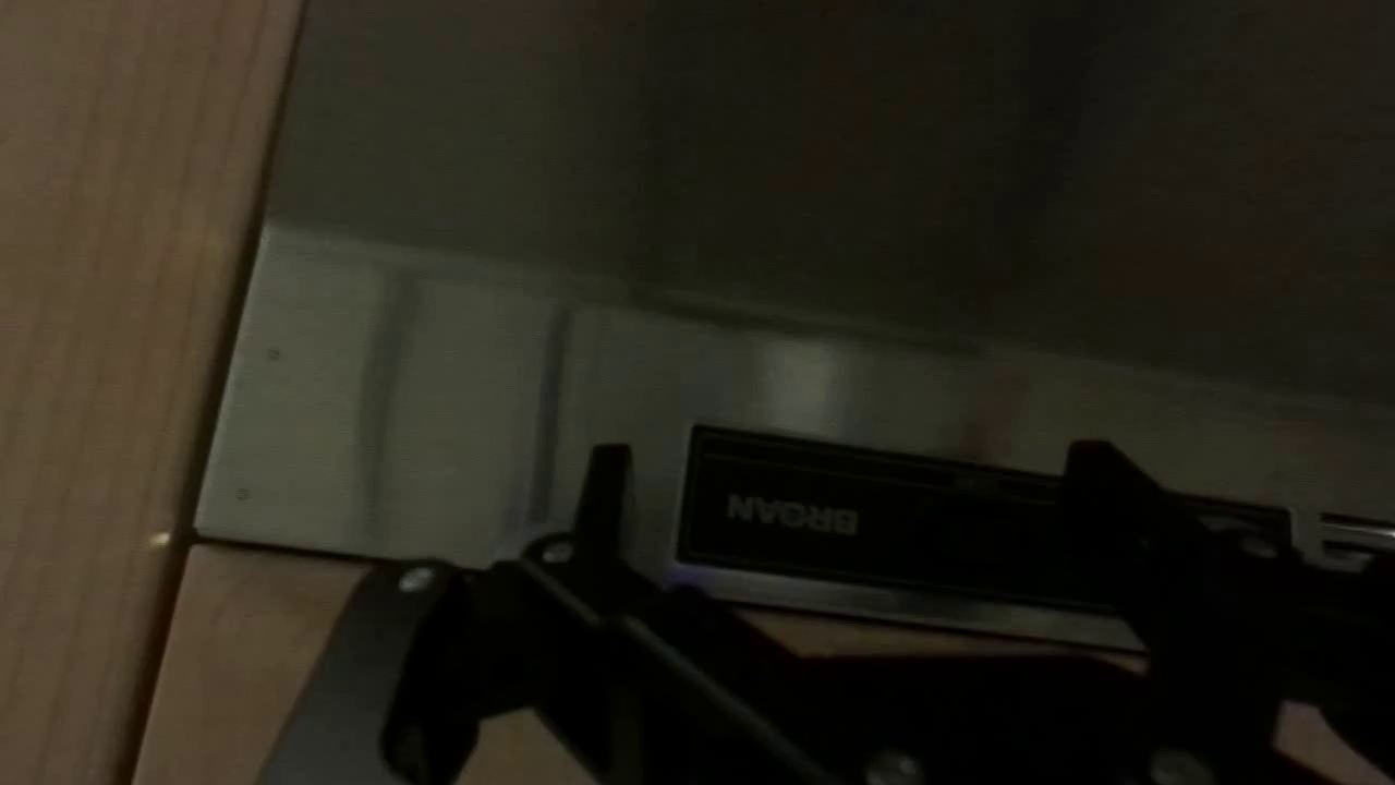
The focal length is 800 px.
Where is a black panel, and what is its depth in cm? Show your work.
Pixel: (871, 514)
Endpoints: (891, 585), (907, 455)
Apparent size = √((907 - 891)² + (585 - 455)²) = 131 px
Physical size ≈ 2.9 cm
Depth = focal length × physical size / apparent size = 800 × 2.9 / 131 = 17.7 cm
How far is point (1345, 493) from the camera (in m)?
0.20
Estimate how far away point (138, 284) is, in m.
0.17
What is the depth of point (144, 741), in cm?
15.3
